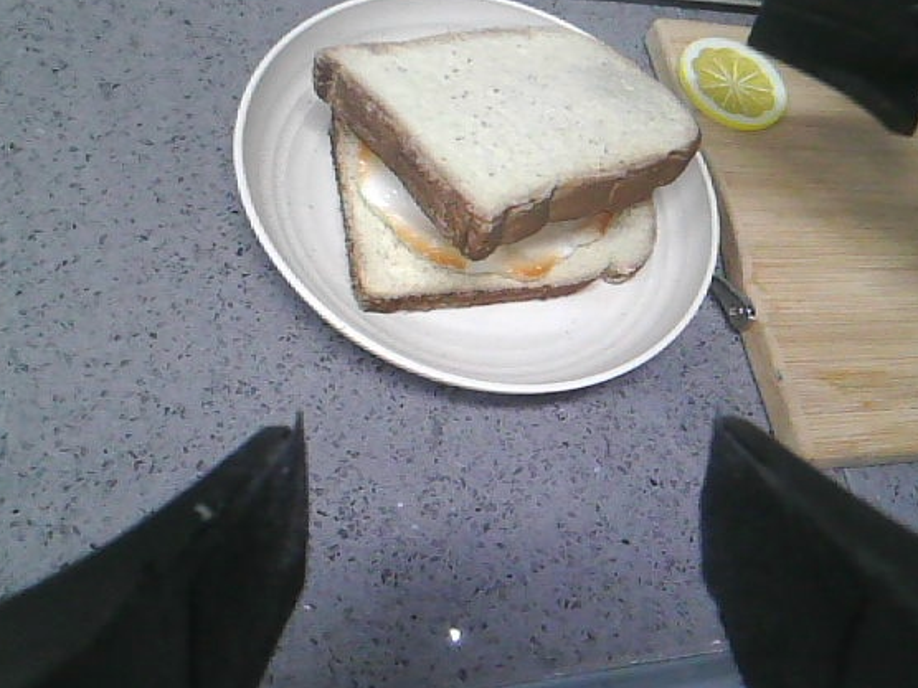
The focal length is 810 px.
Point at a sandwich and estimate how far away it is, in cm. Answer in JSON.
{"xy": [525, 144], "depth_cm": 29.2}
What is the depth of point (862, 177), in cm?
40.4
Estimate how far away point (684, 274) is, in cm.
33.6
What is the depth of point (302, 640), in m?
0.24
